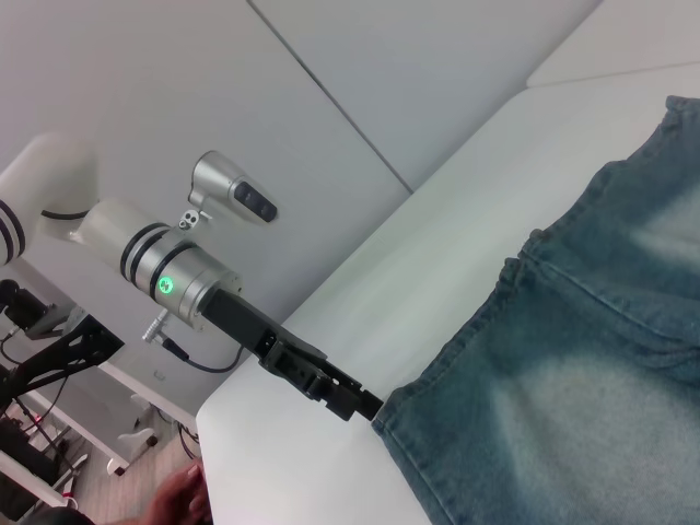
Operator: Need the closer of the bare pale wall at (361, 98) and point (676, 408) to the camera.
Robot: Point (676, 408)
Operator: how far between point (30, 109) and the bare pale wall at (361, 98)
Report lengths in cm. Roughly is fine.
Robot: Approximately 38 centimeters
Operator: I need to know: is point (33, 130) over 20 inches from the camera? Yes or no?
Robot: Yes
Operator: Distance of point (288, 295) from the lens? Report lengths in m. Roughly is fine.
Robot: Approximately 0.87 meters
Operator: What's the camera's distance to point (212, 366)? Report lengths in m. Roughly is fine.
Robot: Approximately 0.85 meters
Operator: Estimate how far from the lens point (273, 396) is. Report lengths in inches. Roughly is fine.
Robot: Approximately 28 inches
